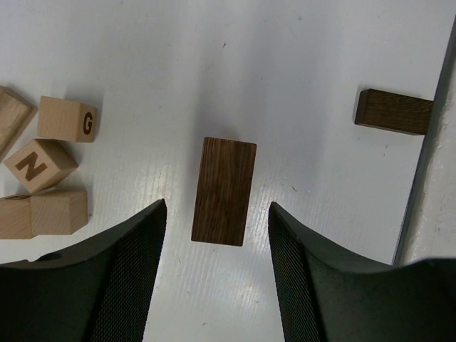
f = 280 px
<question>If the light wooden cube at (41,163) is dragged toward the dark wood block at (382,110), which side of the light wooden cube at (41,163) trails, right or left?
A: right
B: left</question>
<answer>B</answer>
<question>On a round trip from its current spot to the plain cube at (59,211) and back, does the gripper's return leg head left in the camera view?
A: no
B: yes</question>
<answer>A</answer>
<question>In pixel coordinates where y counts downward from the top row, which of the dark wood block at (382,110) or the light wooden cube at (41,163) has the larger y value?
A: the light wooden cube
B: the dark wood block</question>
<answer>A</answer>
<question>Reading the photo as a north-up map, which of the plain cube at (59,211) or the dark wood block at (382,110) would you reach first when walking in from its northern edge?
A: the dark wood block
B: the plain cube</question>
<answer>A</answer>
